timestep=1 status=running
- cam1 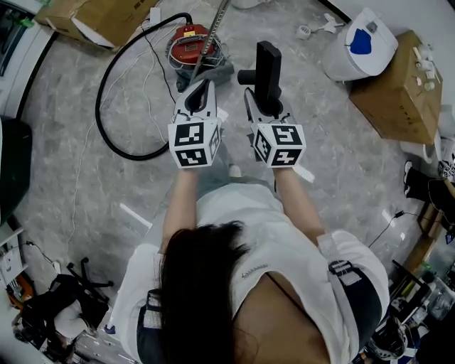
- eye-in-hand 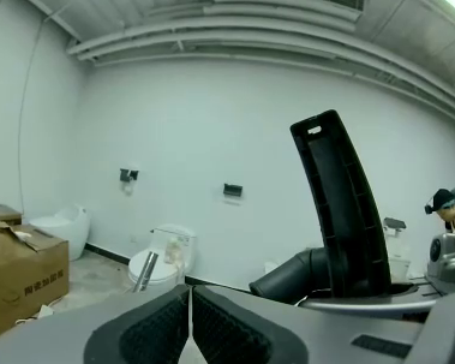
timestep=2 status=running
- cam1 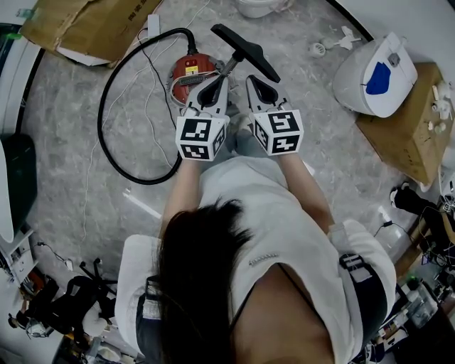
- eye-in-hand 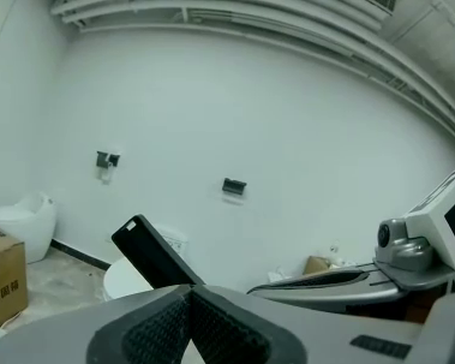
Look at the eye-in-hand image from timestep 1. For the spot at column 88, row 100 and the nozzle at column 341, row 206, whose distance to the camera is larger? the spot at column 88, row 100
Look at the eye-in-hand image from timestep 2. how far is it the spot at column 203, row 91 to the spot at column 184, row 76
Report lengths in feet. 0.8 feet
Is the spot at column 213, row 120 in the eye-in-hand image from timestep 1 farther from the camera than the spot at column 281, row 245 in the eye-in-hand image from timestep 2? yes
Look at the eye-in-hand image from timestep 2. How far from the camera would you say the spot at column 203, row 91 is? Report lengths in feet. 4.9 feet
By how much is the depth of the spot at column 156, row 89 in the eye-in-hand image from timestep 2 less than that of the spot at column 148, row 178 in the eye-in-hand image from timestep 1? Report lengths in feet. 1.1 feet
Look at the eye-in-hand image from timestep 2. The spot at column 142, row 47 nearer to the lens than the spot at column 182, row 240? no
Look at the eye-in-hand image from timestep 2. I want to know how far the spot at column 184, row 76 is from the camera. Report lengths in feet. 4.9 feet
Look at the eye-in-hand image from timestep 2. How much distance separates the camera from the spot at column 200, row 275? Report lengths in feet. 4.7 feet
